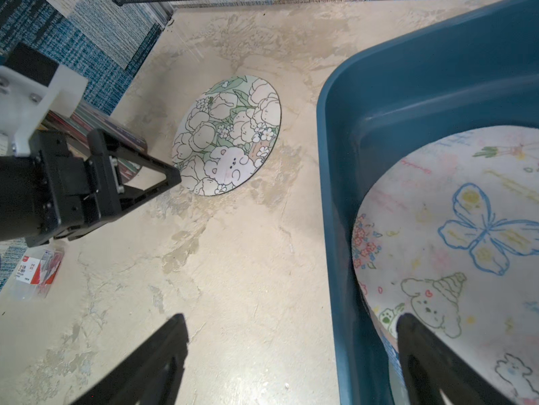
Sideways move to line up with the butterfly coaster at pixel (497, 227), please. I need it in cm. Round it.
14 cm to the right
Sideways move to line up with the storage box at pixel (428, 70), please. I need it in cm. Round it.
13 cm to the right
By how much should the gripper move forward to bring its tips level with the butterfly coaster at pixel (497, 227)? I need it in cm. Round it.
Approximately 7 cm
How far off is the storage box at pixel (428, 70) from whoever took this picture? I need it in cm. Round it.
Approximately 21 cm
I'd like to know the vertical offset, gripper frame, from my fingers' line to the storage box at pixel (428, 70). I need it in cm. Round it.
9 cm up
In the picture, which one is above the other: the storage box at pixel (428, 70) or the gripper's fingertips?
The storage box at pixel (428, 70)
